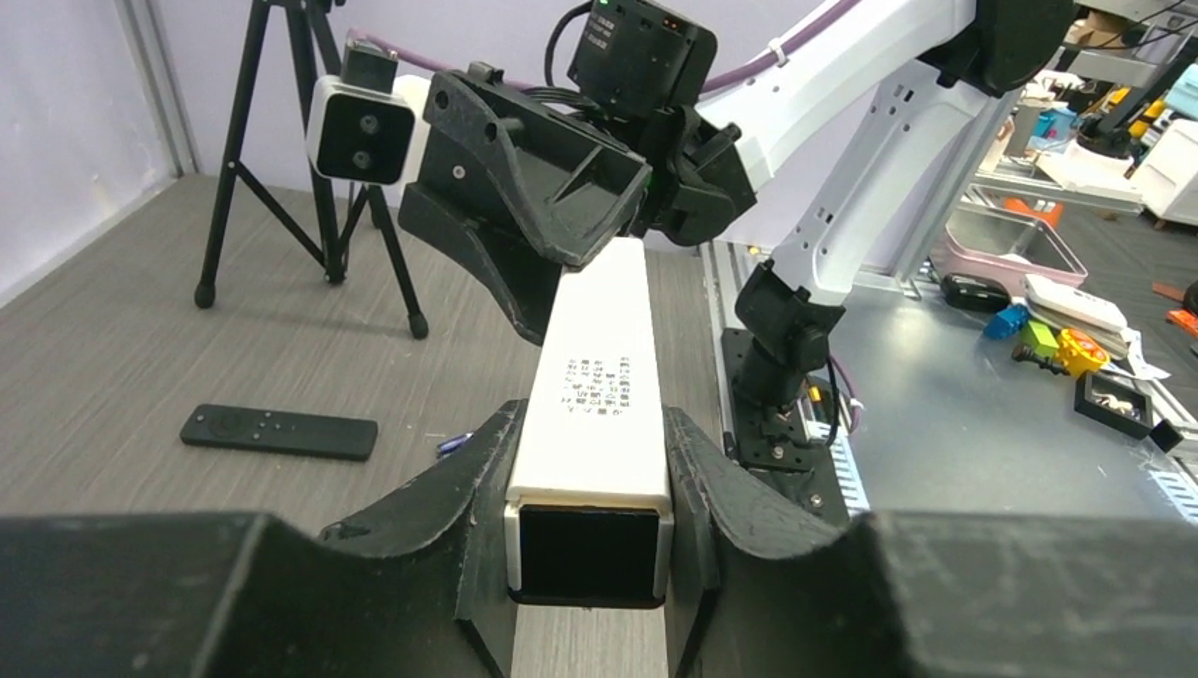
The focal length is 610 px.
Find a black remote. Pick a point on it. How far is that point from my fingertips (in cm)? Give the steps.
Where the fingertips would meet: pixel (585, 415), depth ≈ 14.9 cm
Black remote: pixel (222, 427), depth ≈ 50.2 cm
Forward = object depth - fingertip depth = 50.2 - 14.9 = 35.3 cm
Right of the fingertips ≈ -30.9 cm
Down from the fingertips ≈ 5.4 cm
Total distance = √(forward² + right² + down²) = √(35.3² + (-30.9)² + 5.4²) = 47.2 cm
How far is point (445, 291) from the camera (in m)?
0.703
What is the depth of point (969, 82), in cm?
42.5
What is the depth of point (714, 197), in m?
0.367
